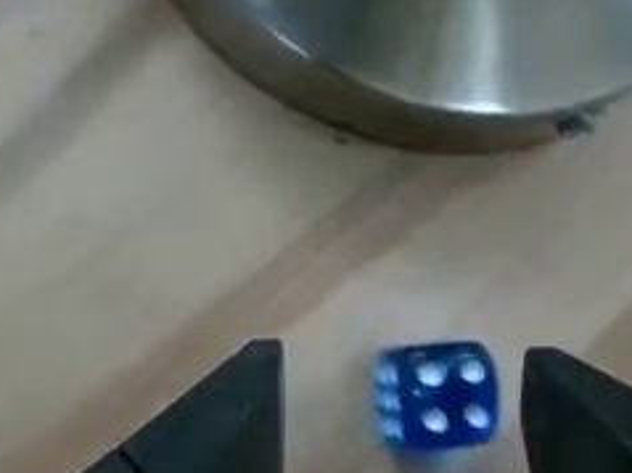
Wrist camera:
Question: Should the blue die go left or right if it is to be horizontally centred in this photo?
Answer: left

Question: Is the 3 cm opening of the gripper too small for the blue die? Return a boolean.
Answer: false

